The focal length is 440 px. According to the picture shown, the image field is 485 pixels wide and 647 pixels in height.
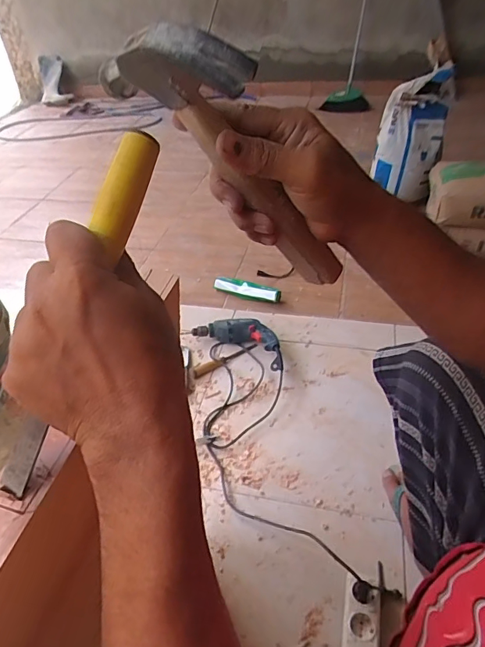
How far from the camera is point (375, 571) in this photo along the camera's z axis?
0.824 metres

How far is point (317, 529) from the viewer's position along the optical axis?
35.40 inches

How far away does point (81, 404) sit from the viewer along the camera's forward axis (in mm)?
241

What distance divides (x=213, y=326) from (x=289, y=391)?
0.994ft

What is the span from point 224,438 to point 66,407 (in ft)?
2.834

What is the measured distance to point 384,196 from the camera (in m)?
0.359

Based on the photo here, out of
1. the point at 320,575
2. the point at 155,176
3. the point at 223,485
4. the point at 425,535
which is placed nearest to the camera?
the point at 425,535

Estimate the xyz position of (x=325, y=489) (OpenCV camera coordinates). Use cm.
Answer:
(18.0, 35.9, 96.4)

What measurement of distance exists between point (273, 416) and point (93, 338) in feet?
3.028

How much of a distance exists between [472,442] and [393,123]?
1549mm

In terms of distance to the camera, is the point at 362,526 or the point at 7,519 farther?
the point at 362,526

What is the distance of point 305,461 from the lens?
101.4cm

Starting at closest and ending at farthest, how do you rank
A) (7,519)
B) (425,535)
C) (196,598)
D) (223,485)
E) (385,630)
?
(196,598)
(7,519)
(425,535)
(385,630)
(223,485)

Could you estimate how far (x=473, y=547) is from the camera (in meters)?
0.479

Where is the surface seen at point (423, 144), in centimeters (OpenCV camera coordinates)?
(72.1, -71.2, 176.8)

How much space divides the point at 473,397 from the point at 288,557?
0.530 meters

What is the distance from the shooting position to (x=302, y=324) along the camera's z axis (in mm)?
1350

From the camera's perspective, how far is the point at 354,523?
904 millimetres

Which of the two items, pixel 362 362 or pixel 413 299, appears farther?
pixel 362 362

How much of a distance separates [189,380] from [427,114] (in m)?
1.365

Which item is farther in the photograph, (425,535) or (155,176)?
(155,176)

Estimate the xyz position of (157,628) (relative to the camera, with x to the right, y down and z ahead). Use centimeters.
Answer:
(-4.2, 15.1, 22.0)

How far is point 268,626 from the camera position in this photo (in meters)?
0.780
